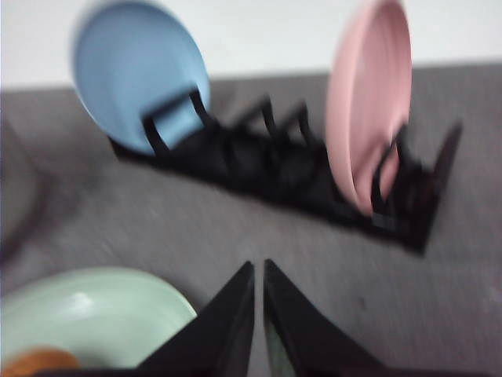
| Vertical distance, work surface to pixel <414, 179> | 18mm |
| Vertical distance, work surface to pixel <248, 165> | 19mm |
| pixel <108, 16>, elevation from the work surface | 166mm |
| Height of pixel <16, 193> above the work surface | 60mm |
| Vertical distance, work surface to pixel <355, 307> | 0mm |
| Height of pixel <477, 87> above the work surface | 0mm |
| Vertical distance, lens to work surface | 254mm |
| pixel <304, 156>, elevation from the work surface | 23mm |
